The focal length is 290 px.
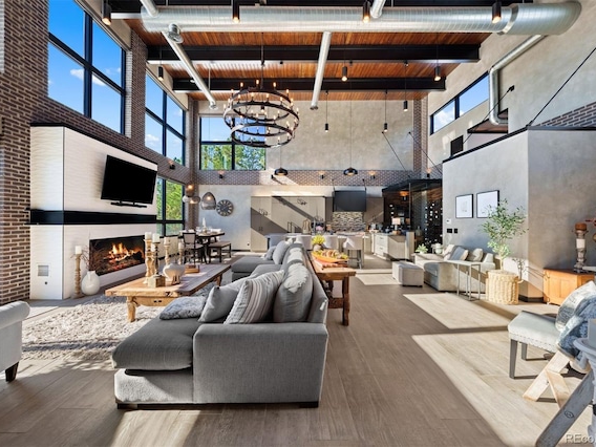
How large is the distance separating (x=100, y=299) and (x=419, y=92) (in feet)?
38.8

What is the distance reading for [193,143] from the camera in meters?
12.1

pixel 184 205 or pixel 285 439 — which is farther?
pixel 184 205

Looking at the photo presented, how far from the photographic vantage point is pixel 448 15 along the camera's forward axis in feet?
17.5

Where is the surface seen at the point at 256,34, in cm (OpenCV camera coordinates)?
(-101, -464, 716)

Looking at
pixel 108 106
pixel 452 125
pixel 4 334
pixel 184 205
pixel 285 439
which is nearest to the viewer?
pixel 285 439

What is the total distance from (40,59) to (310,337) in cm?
623

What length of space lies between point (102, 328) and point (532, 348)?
16.1 ft

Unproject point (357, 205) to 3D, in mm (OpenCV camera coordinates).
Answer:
(2430, -754, 11968)

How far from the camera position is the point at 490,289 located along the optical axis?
4.98m

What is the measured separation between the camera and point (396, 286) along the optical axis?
599 cm

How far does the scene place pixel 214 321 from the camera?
7.59 feet

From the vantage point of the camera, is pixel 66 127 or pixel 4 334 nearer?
pixel 4 334

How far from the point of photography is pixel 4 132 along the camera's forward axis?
431cm

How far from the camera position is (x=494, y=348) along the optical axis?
124 inches

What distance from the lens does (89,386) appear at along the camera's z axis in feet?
7.81

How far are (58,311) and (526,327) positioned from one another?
5.67 metres

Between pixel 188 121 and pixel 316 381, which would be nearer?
pixel 316 381

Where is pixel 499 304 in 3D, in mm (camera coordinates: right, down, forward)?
(3322, 1335, 4819)

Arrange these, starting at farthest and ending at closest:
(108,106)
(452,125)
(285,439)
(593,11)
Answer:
1. (452,125)
2. (108,106)
3. (593,11)
4. (285,439)

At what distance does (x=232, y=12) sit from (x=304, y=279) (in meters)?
4.92

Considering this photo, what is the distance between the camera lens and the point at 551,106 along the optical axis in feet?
18.5

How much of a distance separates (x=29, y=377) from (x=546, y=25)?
8.79 metres
